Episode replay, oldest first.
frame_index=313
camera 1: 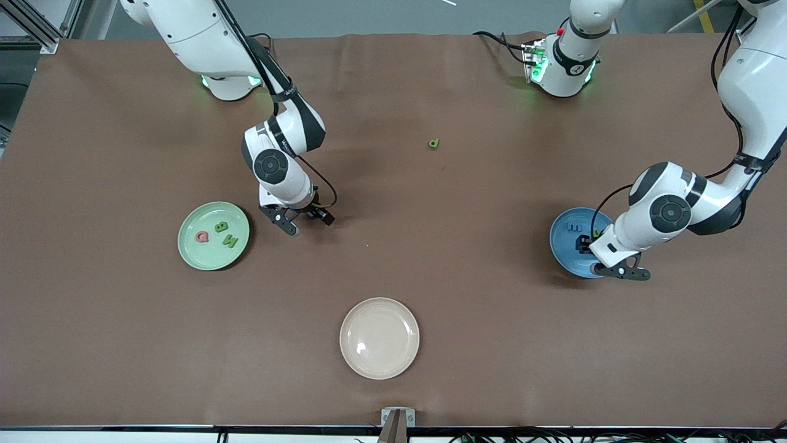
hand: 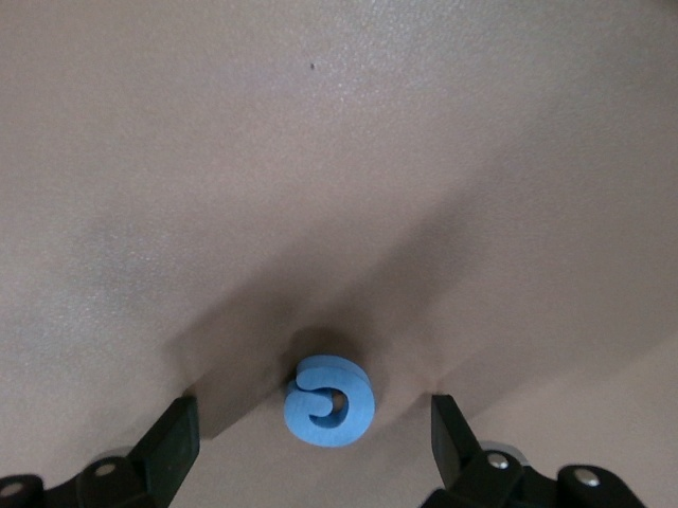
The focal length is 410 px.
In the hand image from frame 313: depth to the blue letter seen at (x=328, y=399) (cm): 14.0
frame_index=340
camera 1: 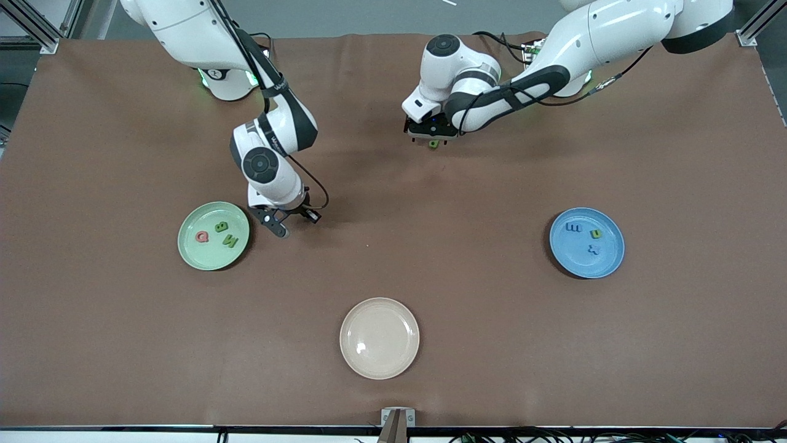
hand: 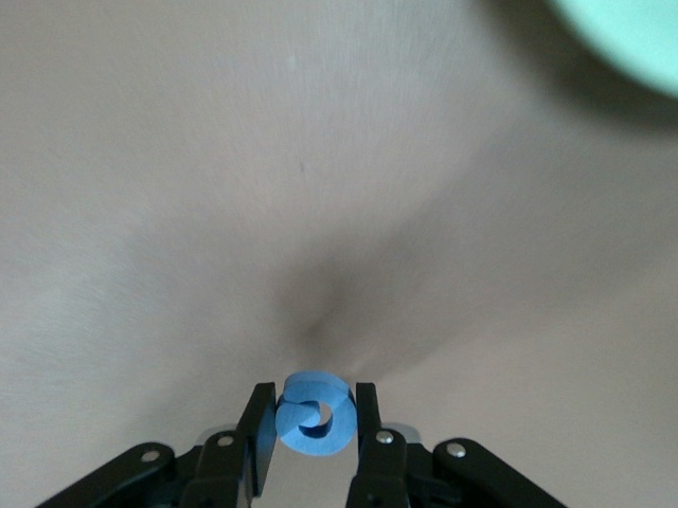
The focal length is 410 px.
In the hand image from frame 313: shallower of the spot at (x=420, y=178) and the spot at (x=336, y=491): spot at (x=420, y=178)
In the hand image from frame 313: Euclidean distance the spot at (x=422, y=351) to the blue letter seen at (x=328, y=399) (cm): 3.7
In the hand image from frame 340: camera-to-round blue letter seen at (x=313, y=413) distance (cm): 14.6
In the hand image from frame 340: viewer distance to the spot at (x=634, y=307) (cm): 18.3
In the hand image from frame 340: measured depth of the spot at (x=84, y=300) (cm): 16.7
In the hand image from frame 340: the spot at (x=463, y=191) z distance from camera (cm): 16.7
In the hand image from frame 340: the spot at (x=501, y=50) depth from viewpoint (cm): 15.5
